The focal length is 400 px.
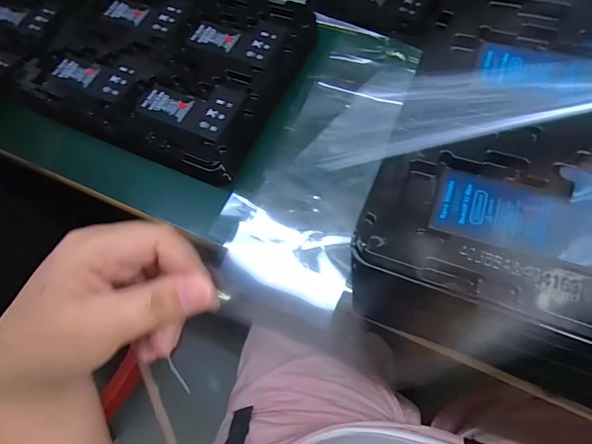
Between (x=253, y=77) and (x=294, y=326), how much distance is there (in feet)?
1.150

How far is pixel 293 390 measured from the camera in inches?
19.25

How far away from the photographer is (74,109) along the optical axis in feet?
1.377

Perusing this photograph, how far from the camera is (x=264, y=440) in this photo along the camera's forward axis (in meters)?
0.430

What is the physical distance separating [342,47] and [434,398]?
48.0 centimetres

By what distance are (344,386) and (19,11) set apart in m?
0.660

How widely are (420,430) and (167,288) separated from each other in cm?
31.7

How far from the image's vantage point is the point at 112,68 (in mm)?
435

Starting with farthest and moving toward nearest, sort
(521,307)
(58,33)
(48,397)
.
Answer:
1. (58,33)
2. (48,397)
3. (521,307)

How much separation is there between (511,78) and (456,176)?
0.077m

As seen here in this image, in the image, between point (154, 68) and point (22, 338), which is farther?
point (154, 68)

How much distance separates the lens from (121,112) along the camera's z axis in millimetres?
412

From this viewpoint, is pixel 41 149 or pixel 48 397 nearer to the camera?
pixel 48 397

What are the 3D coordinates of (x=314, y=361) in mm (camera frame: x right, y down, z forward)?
(23, 179, 514)

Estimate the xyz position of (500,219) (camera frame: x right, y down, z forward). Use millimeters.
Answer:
(105, -1, 205)

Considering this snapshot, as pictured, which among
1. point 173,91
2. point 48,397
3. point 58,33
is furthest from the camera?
point 58,33

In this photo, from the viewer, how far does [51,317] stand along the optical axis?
0.618ft

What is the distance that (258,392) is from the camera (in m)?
0.487

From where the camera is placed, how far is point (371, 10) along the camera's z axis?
1.516ft

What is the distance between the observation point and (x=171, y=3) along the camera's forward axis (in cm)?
46.8

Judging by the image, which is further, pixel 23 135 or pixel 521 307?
pixel 23 135

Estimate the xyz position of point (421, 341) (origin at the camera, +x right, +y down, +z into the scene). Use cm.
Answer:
(10.2, 9.6, 32.4)

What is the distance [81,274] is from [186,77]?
0.294 m
